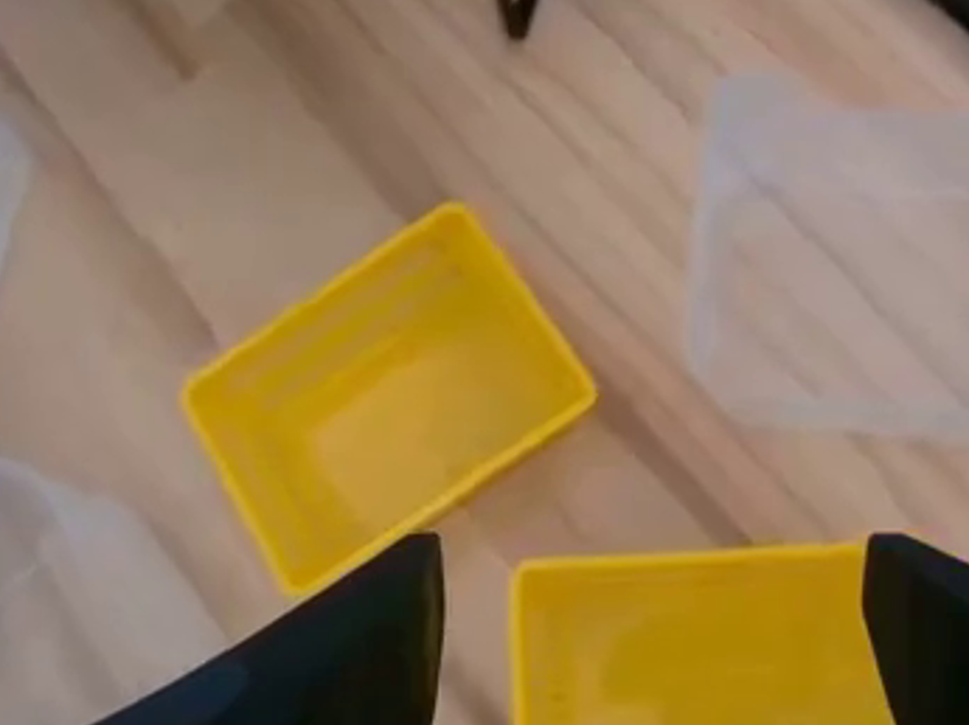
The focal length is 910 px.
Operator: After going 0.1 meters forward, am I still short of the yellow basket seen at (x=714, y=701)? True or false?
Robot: true
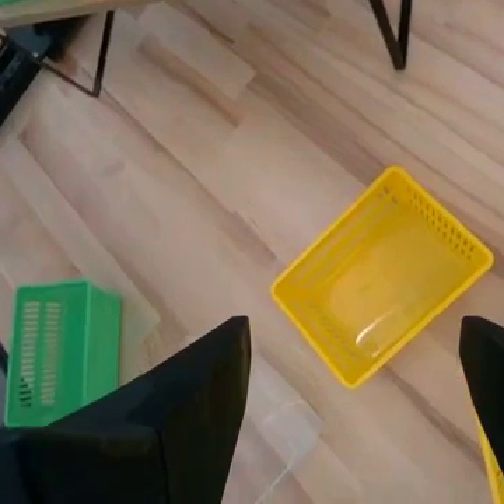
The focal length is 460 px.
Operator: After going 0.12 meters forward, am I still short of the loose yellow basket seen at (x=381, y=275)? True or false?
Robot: true
